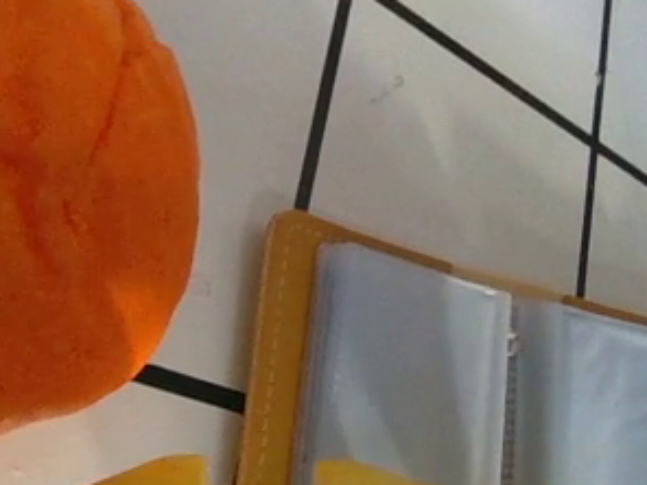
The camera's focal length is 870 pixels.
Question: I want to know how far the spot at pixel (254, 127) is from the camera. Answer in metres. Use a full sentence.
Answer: Relative to the camera, the spot at pixel (254, 127) sits at a depth of 0.176 m.

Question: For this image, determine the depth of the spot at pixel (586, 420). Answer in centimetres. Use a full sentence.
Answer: Measured from the camera, the spot at pixel (586, 420) is 23.0 cm away.

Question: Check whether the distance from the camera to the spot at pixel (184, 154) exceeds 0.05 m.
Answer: yes

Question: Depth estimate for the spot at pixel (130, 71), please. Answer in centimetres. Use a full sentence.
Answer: The distance from the camera to the spot at pixel (130, 71) is 10.5 cm.

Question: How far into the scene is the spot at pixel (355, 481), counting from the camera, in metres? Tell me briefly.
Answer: The spot at pixel (355, 481) sits 0.085 m from the camera.

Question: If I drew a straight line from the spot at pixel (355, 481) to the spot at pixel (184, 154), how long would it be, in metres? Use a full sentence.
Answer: The estimated distance from the spot at pixel (184, 154) to the spot at pixel (355, 481) is 0.047 m.

